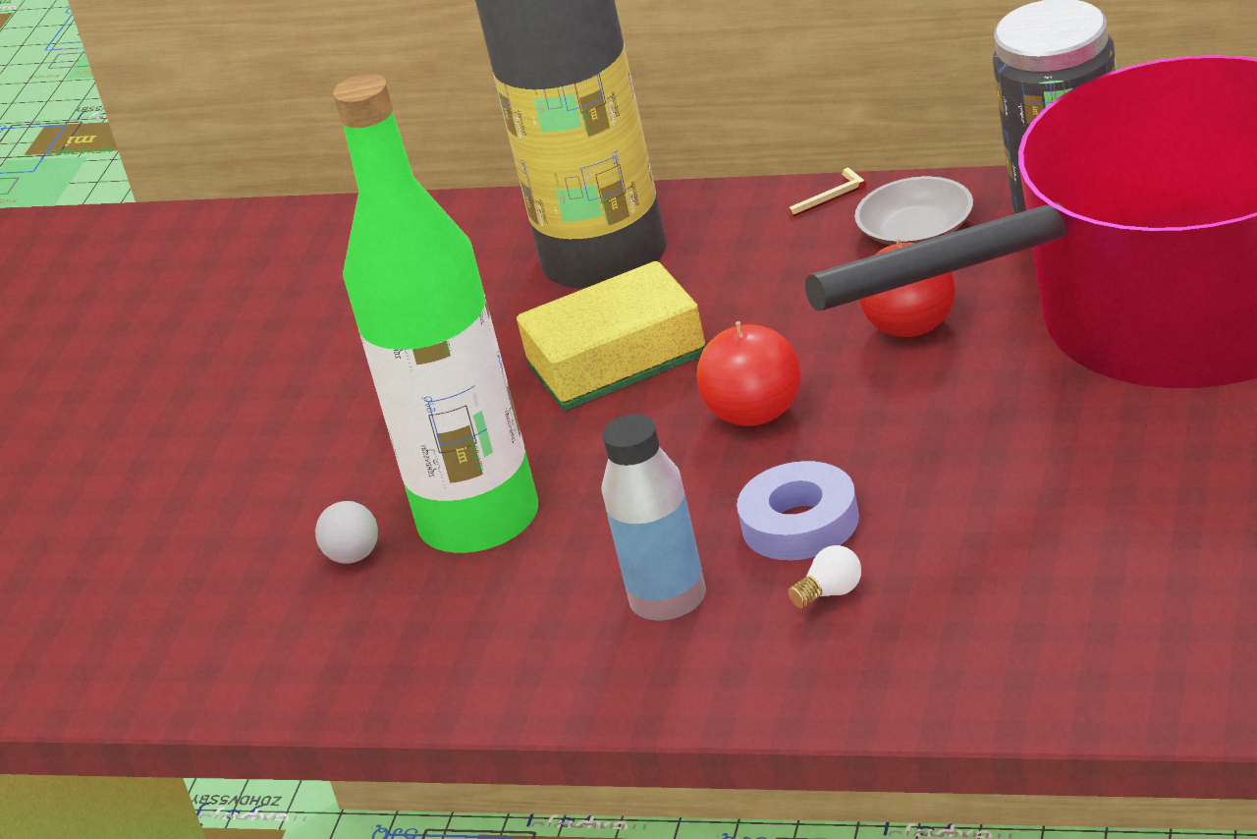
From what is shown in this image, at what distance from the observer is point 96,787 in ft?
8.013

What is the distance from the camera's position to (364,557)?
1780 millimetres

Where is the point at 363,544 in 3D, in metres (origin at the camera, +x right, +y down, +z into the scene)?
(-0.159, 0.075, 1.768)

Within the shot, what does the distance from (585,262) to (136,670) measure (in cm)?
43.2

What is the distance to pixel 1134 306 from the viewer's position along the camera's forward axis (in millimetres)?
1745

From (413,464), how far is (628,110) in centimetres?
32.3

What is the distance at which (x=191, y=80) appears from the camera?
2480 mm

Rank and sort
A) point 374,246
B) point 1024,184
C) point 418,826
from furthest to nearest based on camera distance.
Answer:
point 418,826 > point 1024,184 > point 374,246

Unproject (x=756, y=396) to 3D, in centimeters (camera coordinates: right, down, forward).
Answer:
(7.8, -1.4, 178.8)

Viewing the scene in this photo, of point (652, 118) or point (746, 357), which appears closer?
point (746, 357)

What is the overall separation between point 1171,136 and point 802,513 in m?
0.383

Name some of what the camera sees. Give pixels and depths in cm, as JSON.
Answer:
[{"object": "bowl", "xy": [913, 209], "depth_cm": 198.2}, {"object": "hex key", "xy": [831, 194], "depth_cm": 201.5}]

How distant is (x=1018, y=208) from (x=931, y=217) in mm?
63

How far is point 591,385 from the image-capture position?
187.1 centimetres

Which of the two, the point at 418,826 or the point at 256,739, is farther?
the point at 418,826

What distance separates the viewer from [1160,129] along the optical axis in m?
1.884

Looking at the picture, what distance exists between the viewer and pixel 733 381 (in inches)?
70.35

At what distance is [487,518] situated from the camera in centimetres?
176.1
